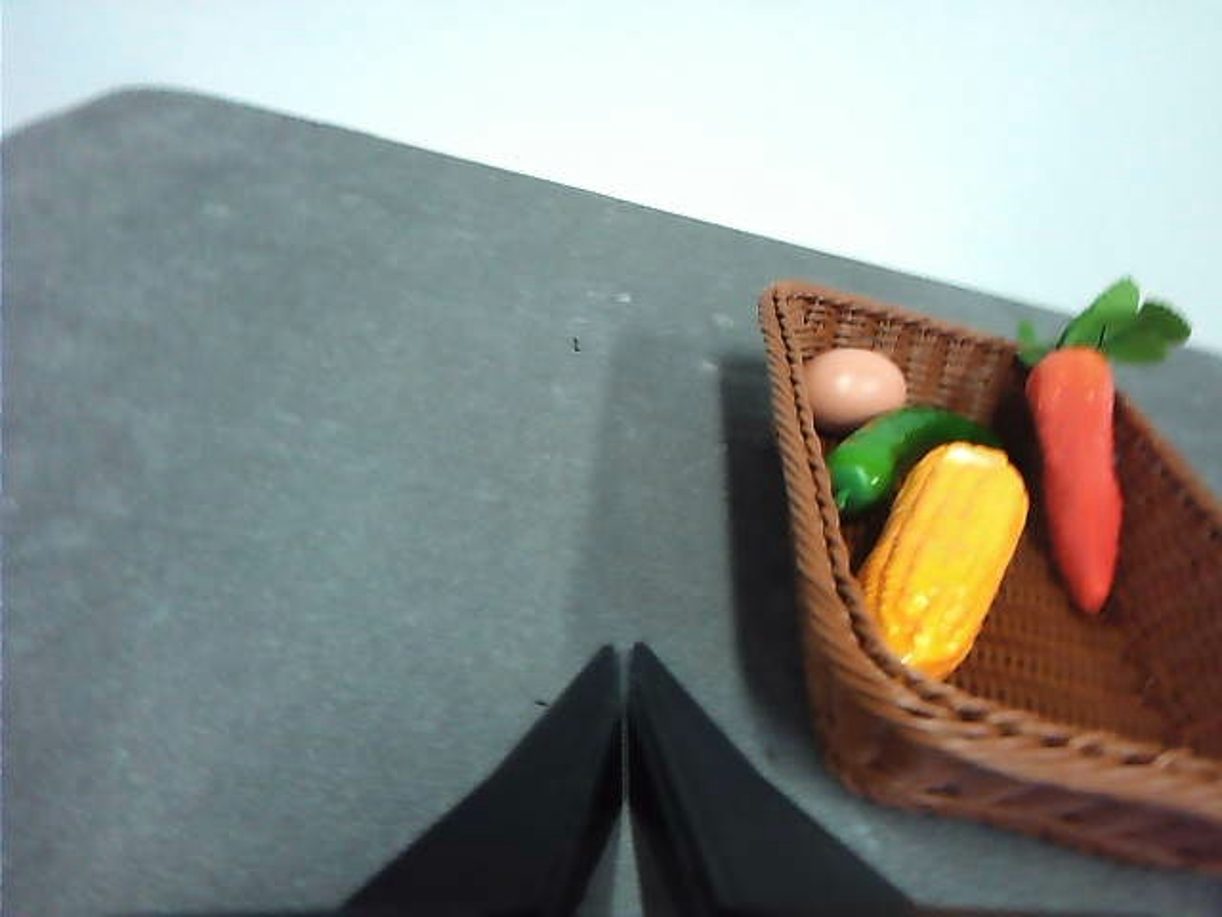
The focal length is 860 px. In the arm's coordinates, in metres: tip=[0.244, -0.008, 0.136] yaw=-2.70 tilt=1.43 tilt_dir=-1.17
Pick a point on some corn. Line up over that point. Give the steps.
Corn: pixel (940, 558)
Spot straight below the gripper: below the image
Gap right in the image ≈ 0.123 m
Gap up in the image ≈ 0.146 m
Image right, in the arm's axes = (cos(yaw), sin(yaw)) = (cos(-2.70), sin(-2.70)) = (-0.904, -0.427)
Image up, in the arm's axes = (-sin(yaw), cos(yaw)) = (0.427, -0.904)
Move = gap right × image right + gap up × image up = 0.123 × (-0.904, -0.427) + 0.146 × (0.427, -0.904) = (-0.049, -0.185) m
New position = tip + move = (0.244, -0.008) + (-0.049, -0.185) = (0.195, -0.193) m
Distance to move = √((-0.049)² + (-0.185)²) = 0.191 m
Lined up before the move (within 0.02 m)? 0.191 ≥ 0.02, so no
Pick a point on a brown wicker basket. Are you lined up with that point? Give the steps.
Brown wicker basket: pixel (1083, 763)
Spot straight below the gripper: below the image
Gap right in the image ≈ 0.130 m
Gap up in the image ≈ 0.059 m
Image right, in the arm's axes = (cos(yaw), sin(yaw)) = (cos(-2.70), sin(-2.70)) = (-0.904, -0.427)
Image up, in the arm's axes = (-sin(yaw), cos(yaw)) = (0.427, -0.904)
Move = gap right × image right + gap up × image up = 0.130 × (-0.904, -0.427) + 0.059 × (0.427, -0.904) = (-0.092, -0.109) m
New position = tip + move = (0.244, -0.008) + (-0.092, -0.109) = (0.152, -0.117) m
Distance to move = √((-0.092)² + (-0.109)²) = 0.143 m
Lined up (within 0.02 m)? 0.143 ≥ 0.02, so no
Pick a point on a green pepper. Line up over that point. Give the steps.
Green pepper: pixel (871, 459)
Spot straight below the gripper: below the image
Gap right in the image ≈ 0.123 m
Gap up in the image ≈ 0.228 m
Image right, in the arm's axes = (cos(yaw), sin(yaw)) = (cos(-2.70), sin(-2.70)) = (-0.904, -0.427)
Image up, in the arm's axes = (-sin(yaw), cos(yaw)) = (0.427, -0.904)
Move = gap right × image right + gap up × image up = 0.123 × (-0.904, -0.427) + 0.228 × (0.427, -0.904) = (-0.014, -0.259) m
New position = tip + move = (0.244, -0.008) + (-0.014, -0.259) = (0.230, -0.267) m
Distance to move = √((-0.014)² + (-0.259)²) = 0.259 m
Lined up before the move (within 0.02 m)? 0.259 ≥ 0.02, so no
